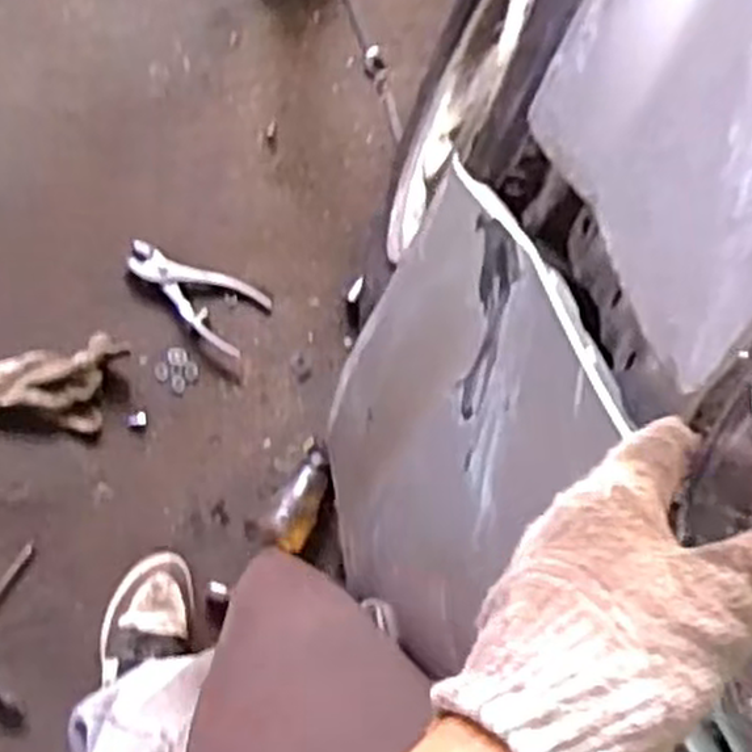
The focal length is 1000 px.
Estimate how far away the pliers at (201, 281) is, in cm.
137.1
